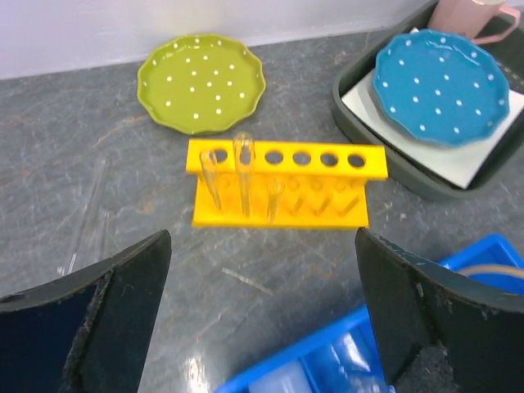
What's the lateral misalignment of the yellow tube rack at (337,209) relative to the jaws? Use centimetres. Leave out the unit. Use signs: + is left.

-9.7

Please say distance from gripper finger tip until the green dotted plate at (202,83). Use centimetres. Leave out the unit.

41.9

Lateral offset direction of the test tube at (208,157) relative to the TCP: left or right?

left

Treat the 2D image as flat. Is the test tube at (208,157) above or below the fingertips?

above

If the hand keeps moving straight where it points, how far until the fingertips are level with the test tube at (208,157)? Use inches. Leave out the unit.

7.3

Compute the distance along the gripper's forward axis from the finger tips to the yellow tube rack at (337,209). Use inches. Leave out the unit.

7.1

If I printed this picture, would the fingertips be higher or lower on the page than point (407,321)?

higher

